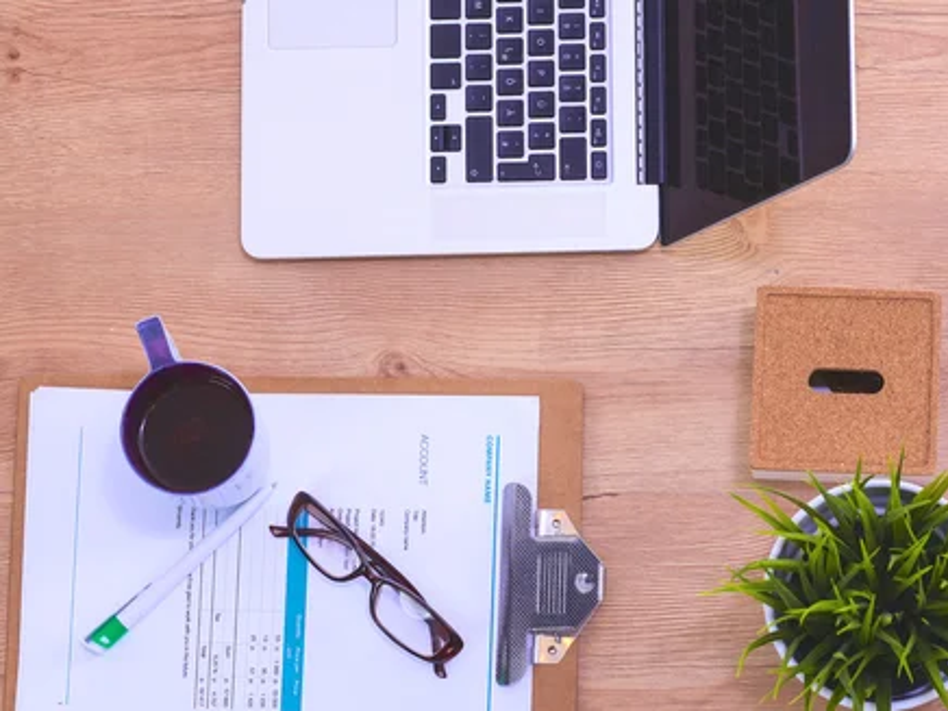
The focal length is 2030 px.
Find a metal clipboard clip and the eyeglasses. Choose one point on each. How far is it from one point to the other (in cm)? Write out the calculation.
Metal clipboard clip: pixel (540, 585), depth ~ 117.5 cm
Eyeglasses: pixel (379, 572), depth ~ 117.1 cm
Gap in the image plane ~ 9.3 cm
Depth gap = 117.5 - 117.1 = 0.4 cm
Total distance = sqrt(gap in the image plane**2 + depth gap**2) = sqrt(9.3**2 + 0.4**2) = 9.3 cm
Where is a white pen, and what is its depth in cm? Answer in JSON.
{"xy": [172, 577], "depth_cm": 117.5}
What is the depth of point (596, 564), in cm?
117.8
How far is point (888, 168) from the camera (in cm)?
120.9
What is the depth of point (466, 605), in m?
1.177
